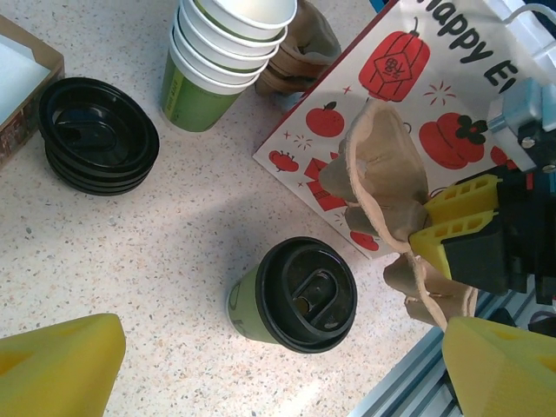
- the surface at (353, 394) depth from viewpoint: 36.9cm
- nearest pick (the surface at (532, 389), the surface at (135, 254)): the surface at (532, 389)
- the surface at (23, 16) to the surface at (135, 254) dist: 27.3cm
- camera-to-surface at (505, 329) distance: 8.0cm
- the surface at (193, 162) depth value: 37.7cm
